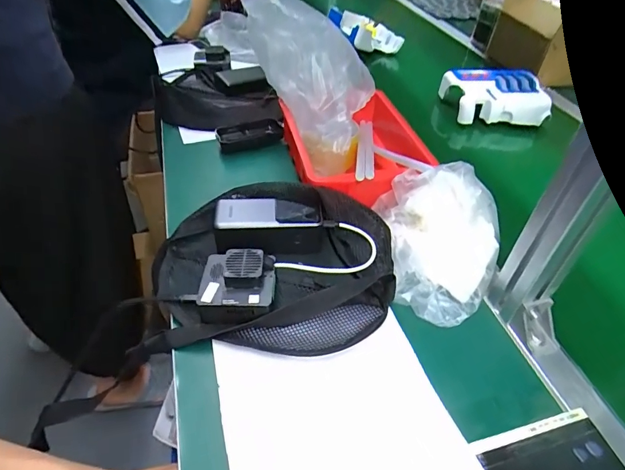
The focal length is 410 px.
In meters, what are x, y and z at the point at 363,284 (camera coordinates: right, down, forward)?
(0.057, 0.055, 0.464)

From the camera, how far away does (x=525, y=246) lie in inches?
15.90

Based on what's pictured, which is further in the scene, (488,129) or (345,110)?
(488,129)

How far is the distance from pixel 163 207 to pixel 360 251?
605mm

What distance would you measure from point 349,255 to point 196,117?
574mm

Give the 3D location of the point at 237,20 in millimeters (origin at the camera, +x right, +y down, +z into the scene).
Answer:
(-151, -433, 835)

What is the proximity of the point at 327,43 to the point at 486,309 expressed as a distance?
403mm

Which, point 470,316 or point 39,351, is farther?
point 39,351

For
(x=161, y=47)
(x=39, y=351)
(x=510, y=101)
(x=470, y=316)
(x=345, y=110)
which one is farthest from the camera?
(x=39, y=351)

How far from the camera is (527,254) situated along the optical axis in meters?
0.406

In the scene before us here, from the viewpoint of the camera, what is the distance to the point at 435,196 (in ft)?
1.665

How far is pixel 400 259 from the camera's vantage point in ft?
1.560

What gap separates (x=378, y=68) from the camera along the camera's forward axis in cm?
101.0

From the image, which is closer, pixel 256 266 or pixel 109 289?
pixel 256 266

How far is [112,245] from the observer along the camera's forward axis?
102.0 cm

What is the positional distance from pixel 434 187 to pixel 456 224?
0.174 ft

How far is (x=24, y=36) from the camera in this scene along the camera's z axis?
0.591 metres

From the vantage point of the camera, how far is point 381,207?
553 millimetres

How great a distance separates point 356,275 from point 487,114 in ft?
1.571

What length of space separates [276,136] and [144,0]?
2.121 ft

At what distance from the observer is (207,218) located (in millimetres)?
529

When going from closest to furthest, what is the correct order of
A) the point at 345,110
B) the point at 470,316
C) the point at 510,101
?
the point at 470,316
the point at 345,110
the point at 510,101

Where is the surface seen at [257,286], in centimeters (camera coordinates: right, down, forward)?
(-5.8, 5.4, 43.6)
